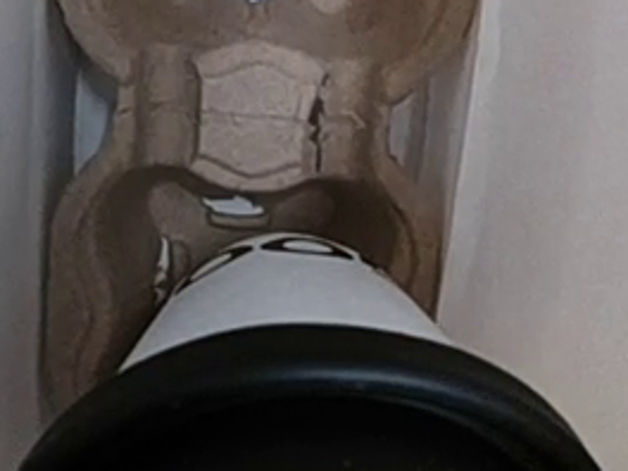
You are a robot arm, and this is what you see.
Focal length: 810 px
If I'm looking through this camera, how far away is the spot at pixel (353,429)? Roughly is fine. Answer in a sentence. The spot at pixel (353,429) has a depth from the camera of 8 cm.
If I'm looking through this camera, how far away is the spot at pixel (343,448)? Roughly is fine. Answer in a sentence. The spot at pixel (343,448) has a depth from the camera of 8 cm.
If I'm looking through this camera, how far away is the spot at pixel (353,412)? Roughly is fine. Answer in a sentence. The spot at pixel (353,412) has a depth from the camera of 9 cm.
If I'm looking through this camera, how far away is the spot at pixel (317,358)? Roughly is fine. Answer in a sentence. The spot at pixel (317,358) has a depth from the camera of 9 cm.
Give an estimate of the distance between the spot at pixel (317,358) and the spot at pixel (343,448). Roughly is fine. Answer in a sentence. Measured in 3D, the distance from the spot at pixel (317,358) to the spot at pixel (343,448) is 1 cm.
